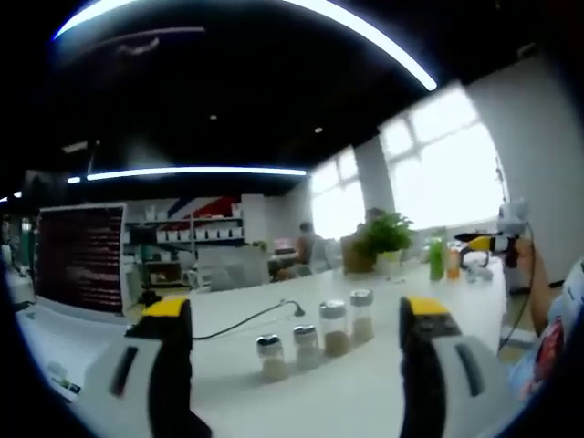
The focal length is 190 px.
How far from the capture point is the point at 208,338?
420mm

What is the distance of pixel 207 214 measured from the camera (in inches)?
187.22

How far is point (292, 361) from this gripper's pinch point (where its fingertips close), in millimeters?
319

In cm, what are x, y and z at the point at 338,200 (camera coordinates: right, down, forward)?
(82.7, -33.9, 378.0)

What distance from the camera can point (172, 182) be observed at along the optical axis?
14.301ft

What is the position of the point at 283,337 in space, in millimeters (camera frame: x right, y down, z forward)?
(-37, 323, 440)

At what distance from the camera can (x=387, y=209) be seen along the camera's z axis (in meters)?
2.679

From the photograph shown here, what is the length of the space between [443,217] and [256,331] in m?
2.506

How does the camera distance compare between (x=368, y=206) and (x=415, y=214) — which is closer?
(x=415, y=214)

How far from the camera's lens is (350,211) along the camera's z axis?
11.382ft

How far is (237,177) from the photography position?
4.943m

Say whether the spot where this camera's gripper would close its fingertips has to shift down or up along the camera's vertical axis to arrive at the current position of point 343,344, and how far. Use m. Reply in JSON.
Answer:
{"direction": "down", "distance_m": 0.218}

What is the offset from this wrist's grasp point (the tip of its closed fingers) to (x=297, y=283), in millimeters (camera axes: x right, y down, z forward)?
(3, 362, 1018)

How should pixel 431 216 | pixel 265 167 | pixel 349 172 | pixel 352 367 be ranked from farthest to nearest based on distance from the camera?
pixel 265 167 > pixel 349 172 > pixel 431 216 > pixel 352 367

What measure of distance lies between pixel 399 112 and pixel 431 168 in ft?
3.271

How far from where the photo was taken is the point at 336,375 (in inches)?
9.95

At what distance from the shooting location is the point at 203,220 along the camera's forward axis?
179.45 inches

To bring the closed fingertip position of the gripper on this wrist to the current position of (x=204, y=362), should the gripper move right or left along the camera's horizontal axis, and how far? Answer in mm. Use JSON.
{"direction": "left", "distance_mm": 202}

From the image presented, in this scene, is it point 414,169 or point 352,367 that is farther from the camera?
point 414,169

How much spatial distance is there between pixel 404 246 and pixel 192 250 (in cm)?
474.8

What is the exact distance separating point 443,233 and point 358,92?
7.215ft

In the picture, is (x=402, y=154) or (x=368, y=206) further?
(x=368, y=206)

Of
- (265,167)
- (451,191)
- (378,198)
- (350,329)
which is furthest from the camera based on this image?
(265,167)

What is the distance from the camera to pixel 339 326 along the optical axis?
33.2 centimetres

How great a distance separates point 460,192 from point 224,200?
5279 millimetres

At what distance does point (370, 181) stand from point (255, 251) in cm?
229.8

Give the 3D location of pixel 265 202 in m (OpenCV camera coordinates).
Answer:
(-0.916, -0.443, 5.582)
